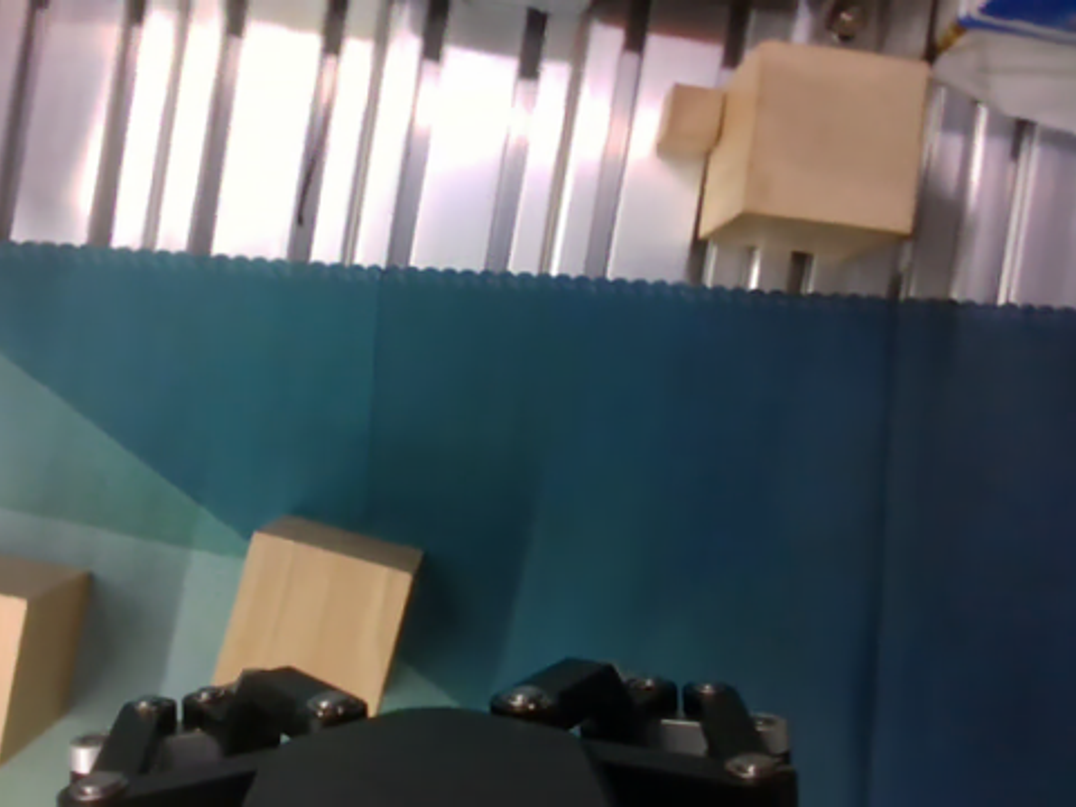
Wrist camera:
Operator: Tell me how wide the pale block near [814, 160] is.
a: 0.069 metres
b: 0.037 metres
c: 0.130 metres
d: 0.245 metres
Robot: a
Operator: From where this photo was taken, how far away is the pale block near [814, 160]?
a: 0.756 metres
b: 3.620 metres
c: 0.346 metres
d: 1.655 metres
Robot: c
